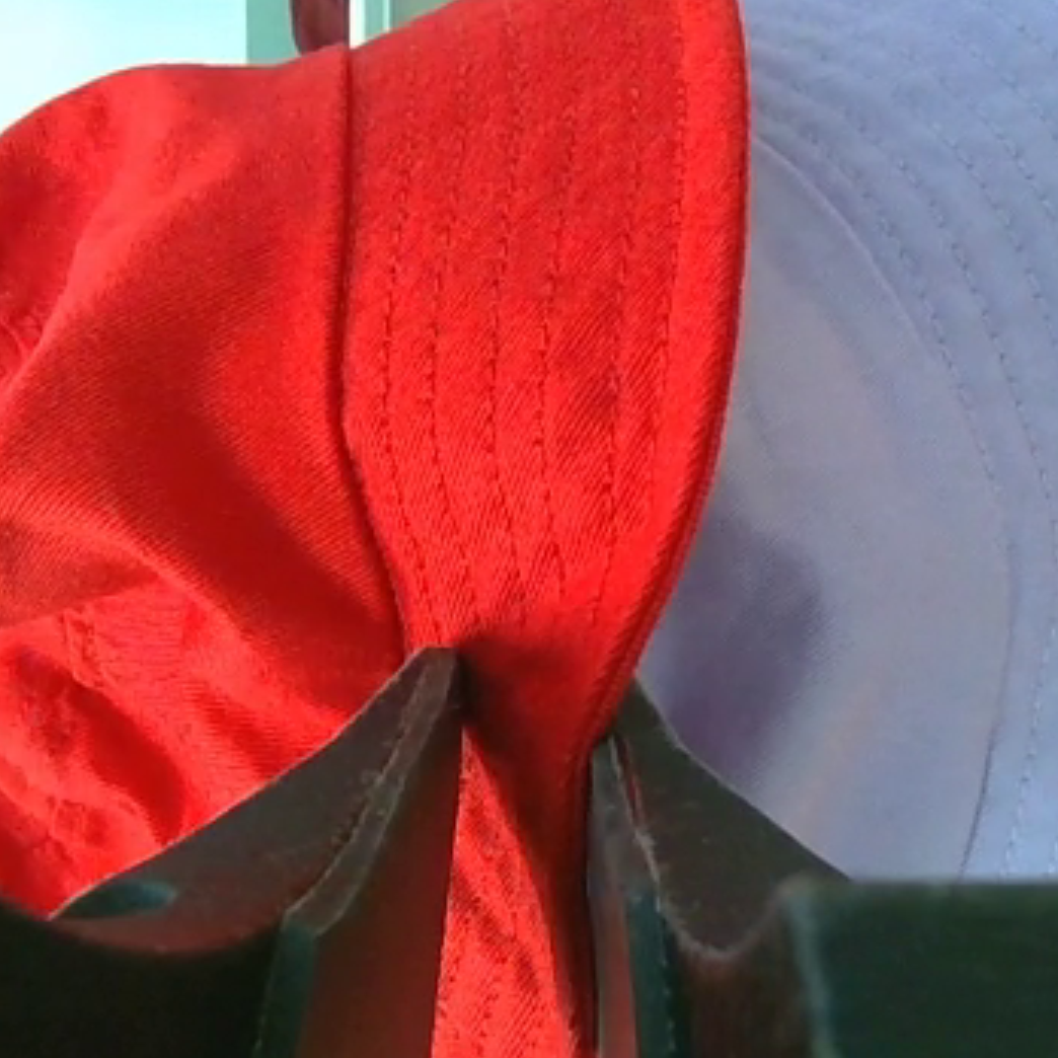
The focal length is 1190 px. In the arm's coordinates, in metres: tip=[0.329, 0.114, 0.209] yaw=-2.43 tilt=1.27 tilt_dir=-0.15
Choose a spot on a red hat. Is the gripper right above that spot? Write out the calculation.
Red hat: at (259, 381)
Spot straight below the gripper: (924, 644)
Offset right in the image ≈ -0.028 m
Offset up in the image ≈ 0.038 m
Image right, in the arm's axes = (cos(yaw), sin(yaw)) = (cos(-2.43), sin(-2.43)) = (-0.757, -0.653)
Image up, in the arm's axes = (-sin(yaw), cos(yaw)) = (0.653, -0.757)
Move = offset right × image right + offset up × image up = -0.028 × (-0.757, -0.653) + 0.038 × (0.653, -0.757) = (0.046, -0.010) m
New position = tip + move = (0.329, 0.114) + (0.046, -0.010) = (0.375, 0.104) m
Distance to move = √(0.046² + (-0.010)²) = 0.047 m
Lined up (within 0.02 m)? 0.047 ≥ 0.02, so no
